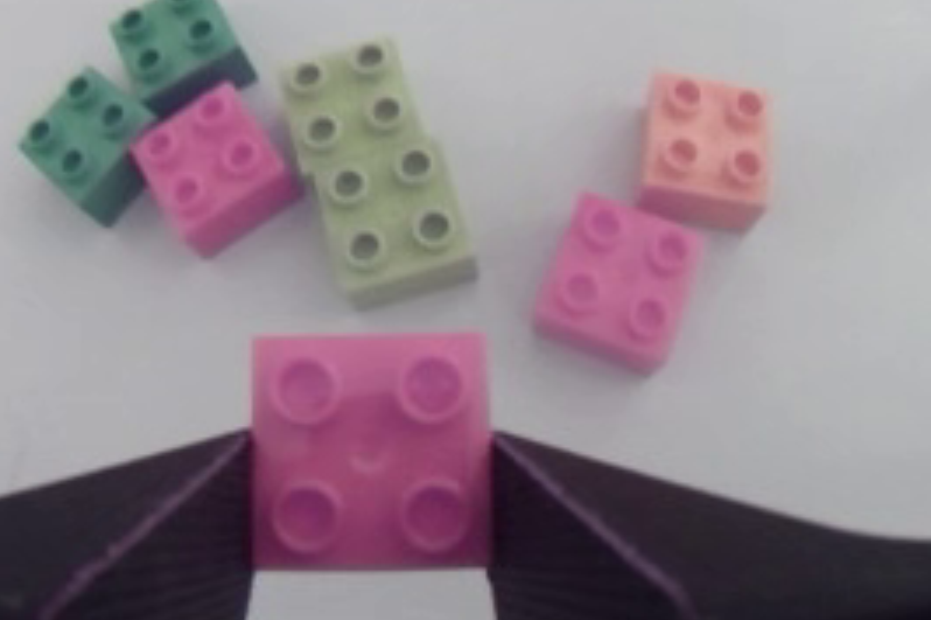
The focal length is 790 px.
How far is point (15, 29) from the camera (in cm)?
24.6
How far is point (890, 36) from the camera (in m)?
0.196
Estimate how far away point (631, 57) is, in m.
0.206
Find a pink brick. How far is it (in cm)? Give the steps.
Position in the image: (372, 446)
Endpoints: (370, 334), (370, 569)
Size in pixels = 569 - 334 = 235 px
Real size ~ 2.9 cm
Depth = focal length * real size / size in pixels = 790 * 2.9 / 235 = 9.7 cm
